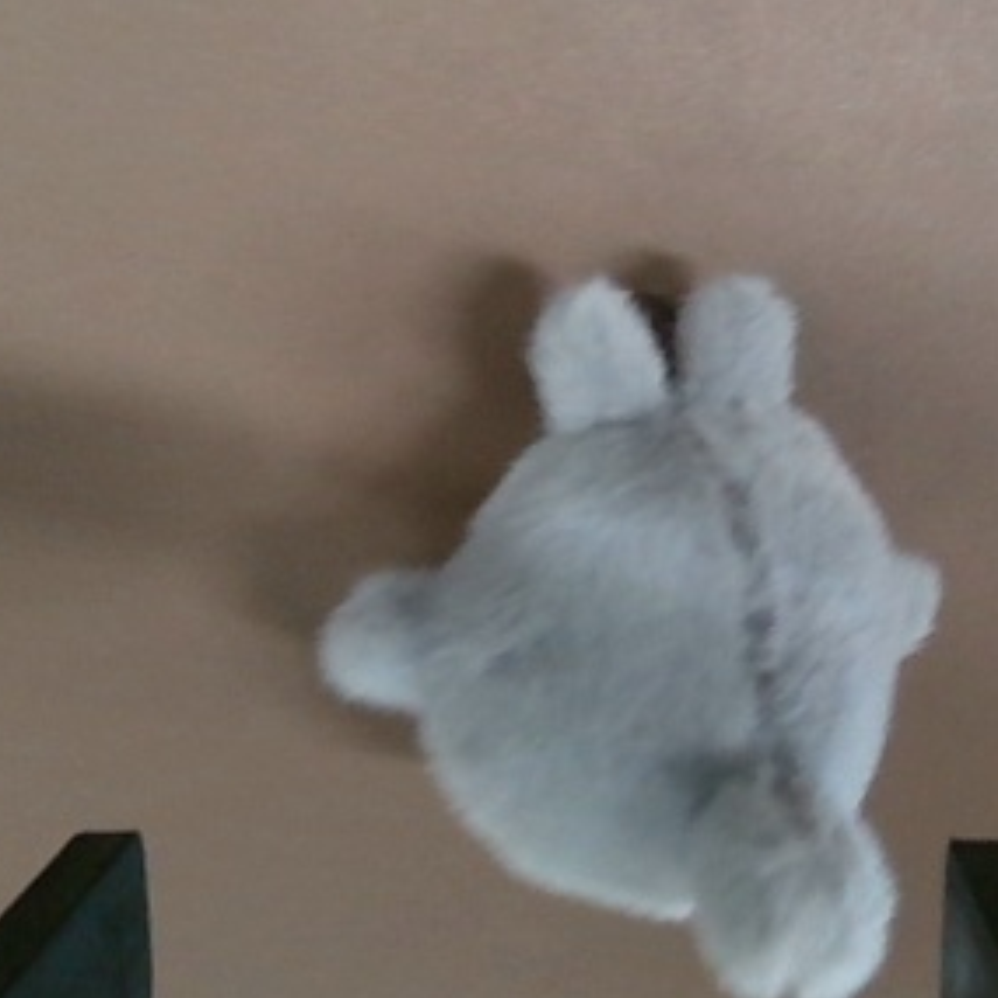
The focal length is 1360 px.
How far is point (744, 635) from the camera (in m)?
0.216
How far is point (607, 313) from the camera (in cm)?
23.0
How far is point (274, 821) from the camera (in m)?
0.272
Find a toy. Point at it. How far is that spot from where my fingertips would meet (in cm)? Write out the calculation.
Where the fingertips would meet: at (545, 917), depth ~ 16.4 cm
Toy: at (656, 635), depth ~ 21.5 cm
Ahead = object depth - fingertip depth = 21.5 - 16.4 = 5.1 cm
Right of the fingertips ~ 1.4 cm
Down from the fingertips ~ -2.6 cm
Total distance = sqrt(ahead**2 + right**2 + down**2) = sqrt(5.1**2 + 1.4**2 + (-2.6)**2) = 5.9 cm
